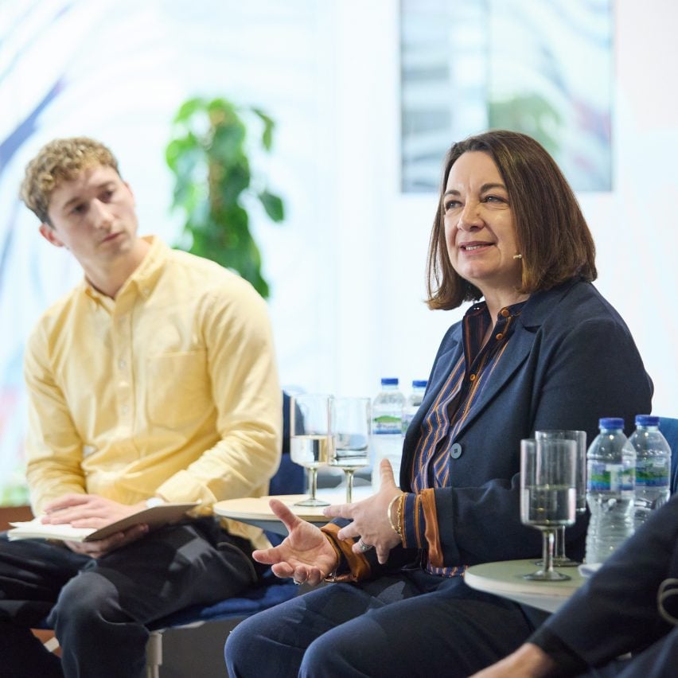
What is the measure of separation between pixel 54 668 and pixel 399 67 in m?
5.62

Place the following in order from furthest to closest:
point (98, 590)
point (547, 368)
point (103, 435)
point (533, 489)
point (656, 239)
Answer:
point (656, 239) → point (103, 435) → point (98, 590) → point (547, 368) → point (533, 489)

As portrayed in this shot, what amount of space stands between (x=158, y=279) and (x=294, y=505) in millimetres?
1275

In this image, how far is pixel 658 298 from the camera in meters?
10.00

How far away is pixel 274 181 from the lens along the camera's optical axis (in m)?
11.3

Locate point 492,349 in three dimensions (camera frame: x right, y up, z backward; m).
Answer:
(0.31, -0.02, -4.20)

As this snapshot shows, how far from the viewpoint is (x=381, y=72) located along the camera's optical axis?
35.0 feet

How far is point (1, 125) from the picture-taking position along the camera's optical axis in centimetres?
1073

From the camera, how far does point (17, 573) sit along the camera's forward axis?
18.1 ft

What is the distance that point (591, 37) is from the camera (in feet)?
34.0

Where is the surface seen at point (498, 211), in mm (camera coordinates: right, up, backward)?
(321, 257, -4223)

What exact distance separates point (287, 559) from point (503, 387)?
1.92 ft

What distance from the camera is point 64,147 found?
6031mm

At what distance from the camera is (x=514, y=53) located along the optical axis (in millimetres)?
10500

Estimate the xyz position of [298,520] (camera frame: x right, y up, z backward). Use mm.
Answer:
(-81, -366, -4242)

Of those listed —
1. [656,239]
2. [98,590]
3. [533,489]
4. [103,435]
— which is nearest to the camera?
[533,489]

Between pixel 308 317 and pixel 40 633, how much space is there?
3.77 meters

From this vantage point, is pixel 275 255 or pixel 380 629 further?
pixel 275 255

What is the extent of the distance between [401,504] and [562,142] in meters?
6.74

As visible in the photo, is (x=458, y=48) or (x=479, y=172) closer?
(x=479, y=172)

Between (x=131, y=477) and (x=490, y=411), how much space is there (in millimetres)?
2132

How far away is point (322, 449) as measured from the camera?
5.01 meters

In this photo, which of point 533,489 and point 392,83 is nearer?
point 533,489
